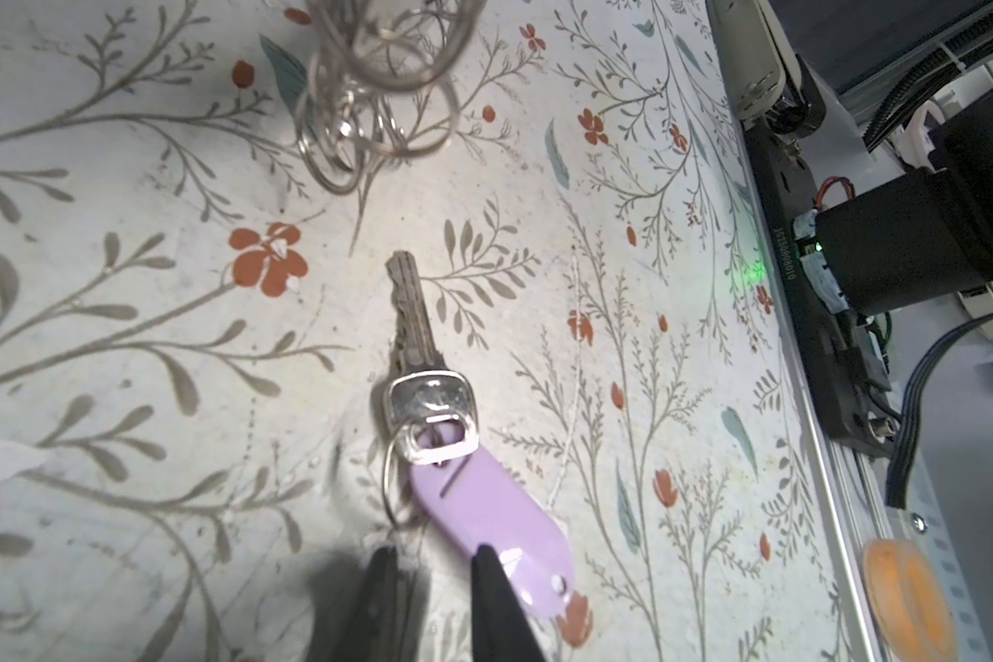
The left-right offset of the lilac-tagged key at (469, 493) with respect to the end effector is 0.01 m to the right.
